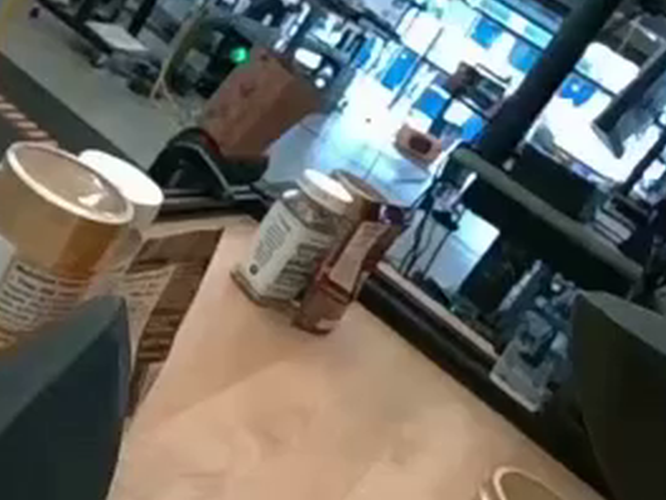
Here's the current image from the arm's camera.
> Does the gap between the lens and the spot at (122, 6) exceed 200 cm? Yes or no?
yes
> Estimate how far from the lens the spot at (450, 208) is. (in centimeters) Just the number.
119
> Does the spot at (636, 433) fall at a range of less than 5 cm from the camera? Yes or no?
no
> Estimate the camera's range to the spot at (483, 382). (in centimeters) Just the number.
76
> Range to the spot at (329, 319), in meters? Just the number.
0.66
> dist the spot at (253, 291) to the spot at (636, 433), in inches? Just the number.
22
